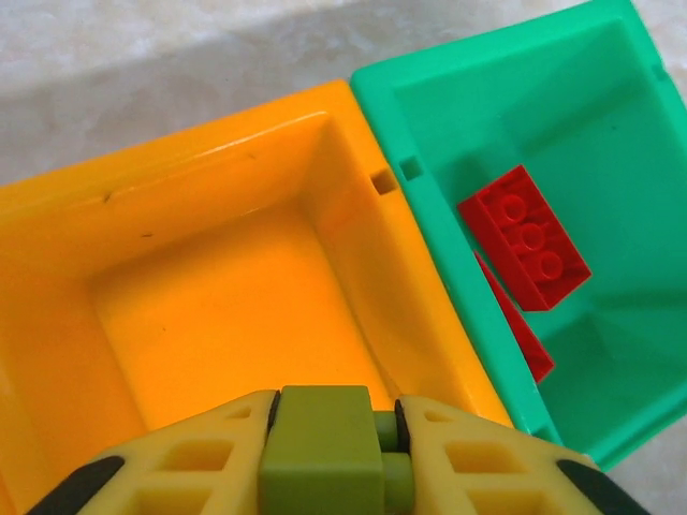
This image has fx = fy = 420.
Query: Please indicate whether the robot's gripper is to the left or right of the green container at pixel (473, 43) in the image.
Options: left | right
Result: left
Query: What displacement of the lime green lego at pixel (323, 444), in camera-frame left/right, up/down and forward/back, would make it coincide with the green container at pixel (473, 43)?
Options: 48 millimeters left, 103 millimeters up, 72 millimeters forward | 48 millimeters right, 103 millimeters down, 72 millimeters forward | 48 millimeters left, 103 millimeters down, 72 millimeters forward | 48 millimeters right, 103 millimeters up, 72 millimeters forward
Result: 48 millimeters right, 103 millimeters up, 72 millimeters forward
